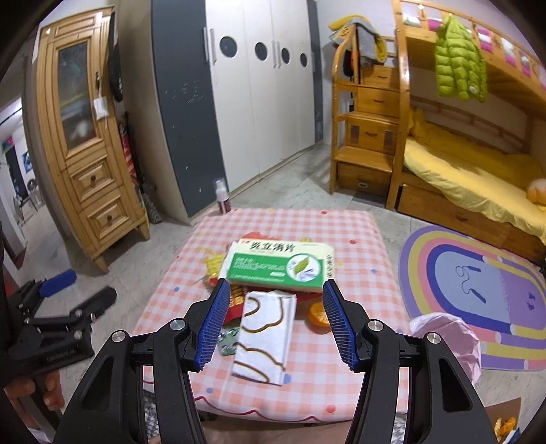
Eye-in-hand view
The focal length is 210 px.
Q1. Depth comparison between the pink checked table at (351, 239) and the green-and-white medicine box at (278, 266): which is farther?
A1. Looks like the pink checked table.

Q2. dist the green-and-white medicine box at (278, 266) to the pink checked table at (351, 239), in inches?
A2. Somewhere around 8.7 inches.

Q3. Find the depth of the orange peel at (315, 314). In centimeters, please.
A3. It's about 27.8 centimeters away.

